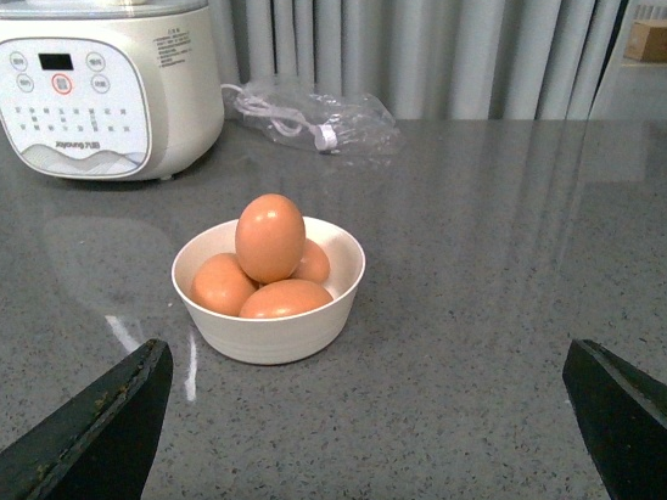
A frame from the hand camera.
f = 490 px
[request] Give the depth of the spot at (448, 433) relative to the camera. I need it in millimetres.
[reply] Looks like 248 mm.
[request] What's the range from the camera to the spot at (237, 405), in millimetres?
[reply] It's about 261 mm away.
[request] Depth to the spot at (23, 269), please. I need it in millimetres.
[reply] Roughly 373 mm from the viewpoint.
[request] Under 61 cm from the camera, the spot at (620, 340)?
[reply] yep
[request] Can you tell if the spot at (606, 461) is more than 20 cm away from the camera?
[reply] nope
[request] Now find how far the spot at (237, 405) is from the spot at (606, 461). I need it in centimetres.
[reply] ~20.4 cm
